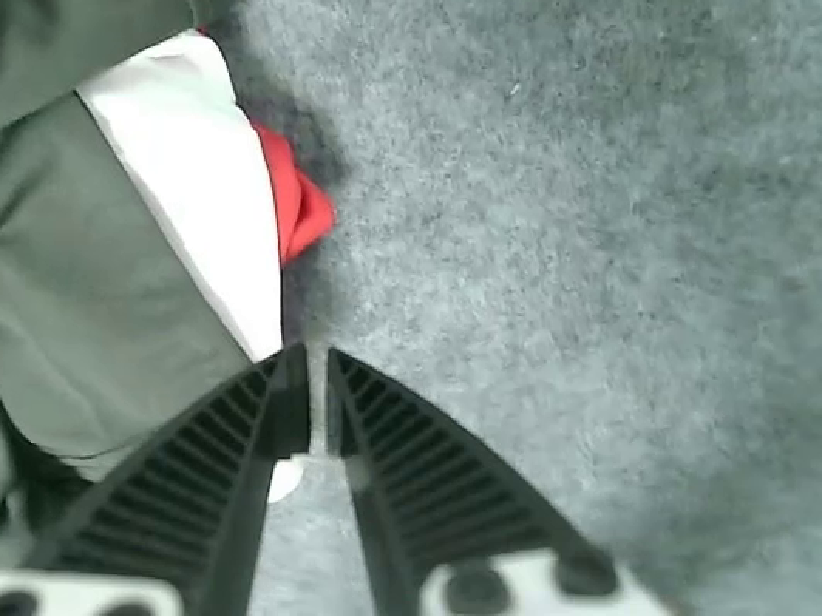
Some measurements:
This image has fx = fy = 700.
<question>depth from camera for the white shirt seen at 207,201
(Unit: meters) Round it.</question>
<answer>around 0.17m</answer>
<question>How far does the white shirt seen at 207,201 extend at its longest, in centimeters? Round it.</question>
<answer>around 7cm</answer>
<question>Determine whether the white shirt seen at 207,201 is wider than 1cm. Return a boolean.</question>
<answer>true</answer>
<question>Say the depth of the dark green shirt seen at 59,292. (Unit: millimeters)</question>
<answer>around 173mm</answer>
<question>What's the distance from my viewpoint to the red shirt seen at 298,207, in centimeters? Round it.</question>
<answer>around 18cm</answer>
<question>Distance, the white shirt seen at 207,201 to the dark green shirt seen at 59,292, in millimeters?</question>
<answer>around 43mm</answer>
